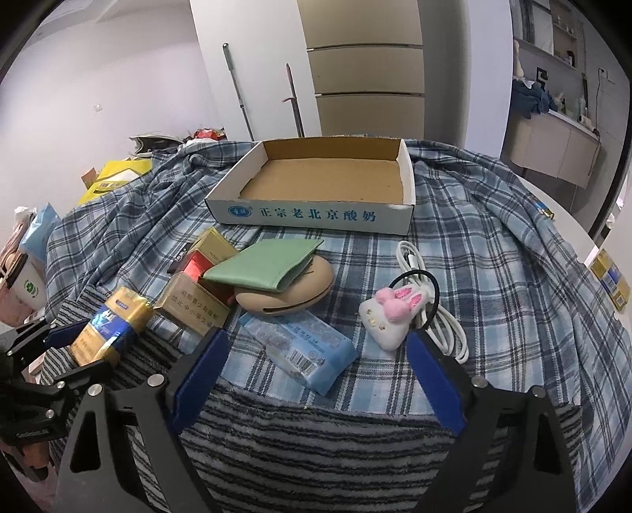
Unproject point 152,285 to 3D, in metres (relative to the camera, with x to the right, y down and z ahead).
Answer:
(-0.198, 0.026, 0.248)

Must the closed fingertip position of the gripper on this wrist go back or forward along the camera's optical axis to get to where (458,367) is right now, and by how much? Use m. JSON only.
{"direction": "back", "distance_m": 0.057}

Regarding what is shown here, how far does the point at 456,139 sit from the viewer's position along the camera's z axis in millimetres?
1114

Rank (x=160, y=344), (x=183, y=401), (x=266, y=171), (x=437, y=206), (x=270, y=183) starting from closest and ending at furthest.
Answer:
(x=183, y=401)
(x=160, y=344)
(x=437, y=206)
(x=270, y=183)
(x=266, y=171)

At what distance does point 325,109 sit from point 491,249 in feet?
3.617

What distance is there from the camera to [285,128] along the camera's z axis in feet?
5.234

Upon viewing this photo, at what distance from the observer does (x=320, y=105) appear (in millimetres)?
1007

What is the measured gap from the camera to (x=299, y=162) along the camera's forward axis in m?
0.380

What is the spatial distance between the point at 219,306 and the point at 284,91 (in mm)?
1713

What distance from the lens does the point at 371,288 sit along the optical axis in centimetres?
20.7

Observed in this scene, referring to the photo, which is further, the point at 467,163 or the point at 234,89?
the point at 234,89

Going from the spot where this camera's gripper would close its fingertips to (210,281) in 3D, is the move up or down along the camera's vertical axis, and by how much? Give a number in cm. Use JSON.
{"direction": "up", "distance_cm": 2.1}

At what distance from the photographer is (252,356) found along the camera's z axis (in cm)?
17.8

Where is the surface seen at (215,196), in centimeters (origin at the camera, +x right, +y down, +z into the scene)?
(-12.8, -8.6, 28.4)

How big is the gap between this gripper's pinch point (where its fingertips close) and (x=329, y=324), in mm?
63

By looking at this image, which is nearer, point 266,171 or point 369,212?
point 369,212

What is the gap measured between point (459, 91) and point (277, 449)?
1.546m

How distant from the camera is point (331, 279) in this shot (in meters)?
0.185

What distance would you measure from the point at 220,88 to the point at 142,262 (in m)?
1.830

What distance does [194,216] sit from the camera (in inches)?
13.15

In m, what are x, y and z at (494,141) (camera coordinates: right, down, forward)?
(0.966, -0.655, 0.913)

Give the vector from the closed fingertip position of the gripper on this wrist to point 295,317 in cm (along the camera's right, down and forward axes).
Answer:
(-1.5, 0.2, 4.2)

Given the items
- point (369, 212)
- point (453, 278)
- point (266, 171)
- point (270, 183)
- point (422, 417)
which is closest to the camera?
point (422, 417)

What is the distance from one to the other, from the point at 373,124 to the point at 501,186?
0.972 m

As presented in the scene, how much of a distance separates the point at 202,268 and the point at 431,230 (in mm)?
232

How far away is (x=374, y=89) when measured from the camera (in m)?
0.883

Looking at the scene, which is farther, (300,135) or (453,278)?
(300,135)
